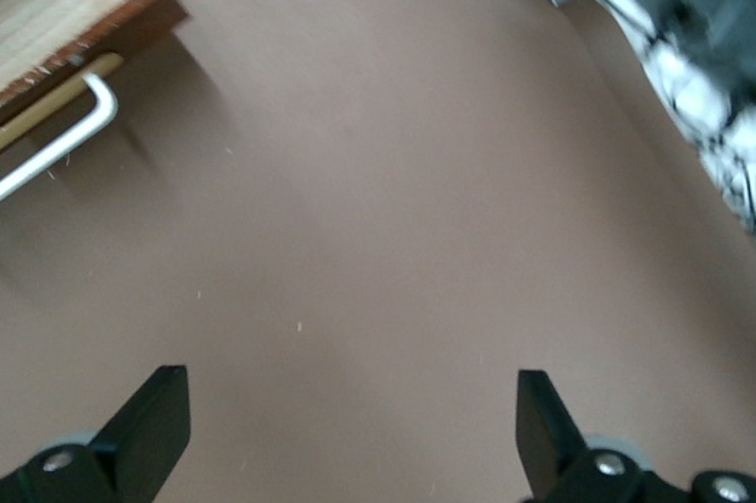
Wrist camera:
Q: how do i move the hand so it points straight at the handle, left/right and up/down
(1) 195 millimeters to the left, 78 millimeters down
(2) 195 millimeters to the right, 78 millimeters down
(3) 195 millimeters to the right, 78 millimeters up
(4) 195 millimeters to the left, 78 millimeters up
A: 4
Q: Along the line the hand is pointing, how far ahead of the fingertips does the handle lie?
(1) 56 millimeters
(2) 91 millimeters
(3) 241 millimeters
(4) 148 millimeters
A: 3
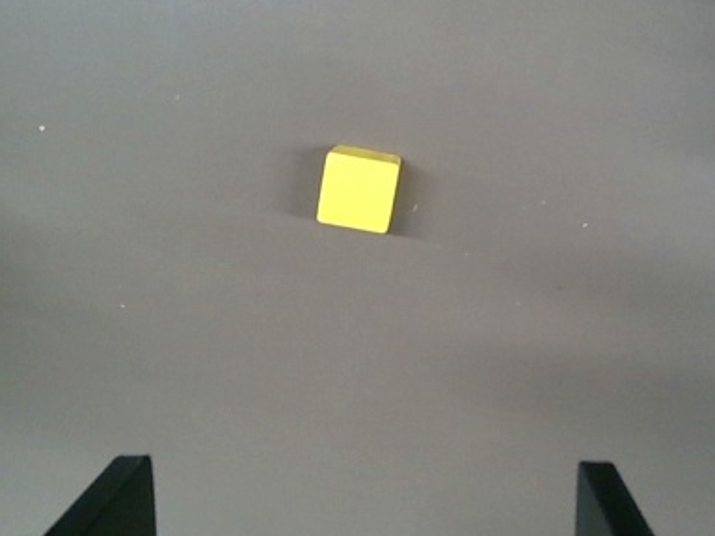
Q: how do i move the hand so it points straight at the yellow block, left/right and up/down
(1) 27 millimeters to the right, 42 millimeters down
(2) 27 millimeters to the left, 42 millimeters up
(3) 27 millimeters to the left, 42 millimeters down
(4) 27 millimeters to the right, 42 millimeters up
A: 2
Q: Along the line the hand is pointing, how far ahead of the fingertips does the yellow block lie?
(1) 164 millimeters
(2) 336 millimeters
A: 2
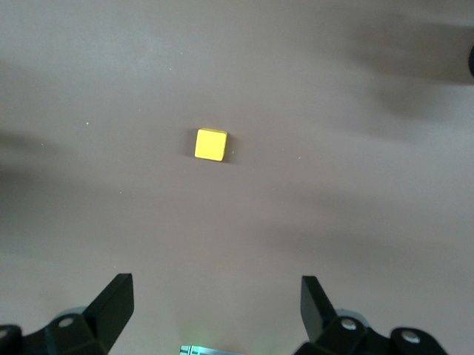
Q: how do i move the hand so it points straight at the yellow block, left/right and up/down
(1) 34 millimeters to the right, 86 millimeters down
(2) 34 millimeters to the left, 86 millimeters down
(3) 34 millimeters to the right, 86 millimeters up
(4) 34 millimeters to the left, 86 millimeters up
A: 4
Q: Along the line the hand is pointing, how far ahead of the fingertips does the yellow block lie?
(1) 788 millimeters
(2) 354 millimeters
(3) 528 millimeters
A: 2
